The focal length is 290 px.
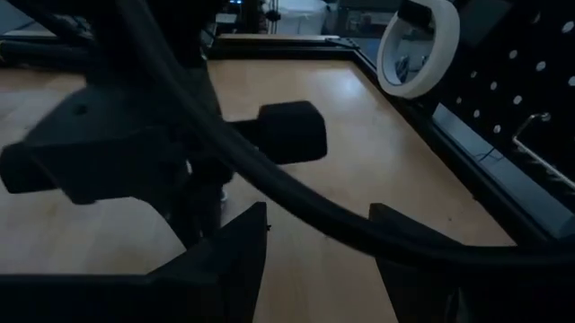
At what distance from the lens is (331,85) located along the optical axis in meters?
0.494

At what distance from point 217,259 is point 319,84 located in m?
0.457

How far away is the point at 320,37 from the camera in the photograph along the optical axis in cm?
68.0

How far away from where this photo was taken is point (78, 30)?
499mm

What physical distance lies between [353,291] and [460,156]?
0.208 m

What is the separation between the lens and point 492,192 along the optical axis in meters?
0.277

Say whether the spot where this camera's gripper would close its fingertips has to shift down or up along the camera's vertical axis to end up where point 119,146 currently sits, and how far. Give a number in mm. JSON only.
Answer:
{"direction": "up", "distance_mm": 25}

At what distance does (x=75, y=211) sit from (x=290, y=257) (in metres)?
0.186

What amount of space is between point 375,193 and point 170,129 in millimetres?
221

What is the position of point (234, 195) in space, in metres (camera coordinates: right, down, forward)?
(-0.051, 0.030, 0.273)

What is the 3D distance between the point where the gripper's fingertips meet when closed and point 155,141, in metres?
0.067

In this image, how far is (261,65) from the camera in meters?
0.547

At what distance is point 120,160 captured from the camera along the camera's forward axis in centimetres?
11.3

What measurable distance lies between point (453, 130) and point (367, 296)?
0.239 meters

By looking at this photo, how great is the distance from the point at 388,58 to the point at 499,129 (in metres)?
0.140

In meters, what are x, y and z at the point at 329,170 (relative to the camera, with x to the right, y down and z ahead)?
(0.042, 0.007, 0.312)

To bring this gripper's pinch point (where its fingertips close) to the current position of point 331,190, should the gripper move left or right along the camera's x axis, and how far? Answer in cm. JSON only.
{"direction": "right", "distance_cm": 3.0}

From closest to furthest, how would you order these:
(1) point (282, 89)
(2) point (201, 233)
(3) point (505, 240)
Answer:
(2) point (201, 233) → (3) point (505, 240) → (1) point (282, 89)

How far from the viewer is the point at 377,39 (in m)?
2.253

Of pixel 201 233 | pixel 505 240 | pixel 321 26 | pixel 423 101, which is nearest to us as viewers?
pixel 201 233

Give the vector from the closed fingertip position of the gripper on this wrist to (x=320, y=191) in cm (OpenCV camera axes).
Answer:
(1.9, 0.9, 17.4)

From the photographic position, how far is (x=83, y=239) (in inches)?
8.83

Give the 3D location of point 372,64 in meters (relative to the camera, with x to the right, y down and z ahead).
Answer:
(0.151, -0.181, 0.536)

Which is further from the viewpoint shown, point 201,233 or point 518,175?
point 518,175

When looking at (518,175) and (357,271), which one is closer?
(357,271)

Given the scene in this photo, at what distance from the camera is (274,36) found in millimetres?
688

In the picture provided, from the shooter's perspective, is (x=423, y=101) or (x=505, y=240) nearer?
(x=505, y=240)
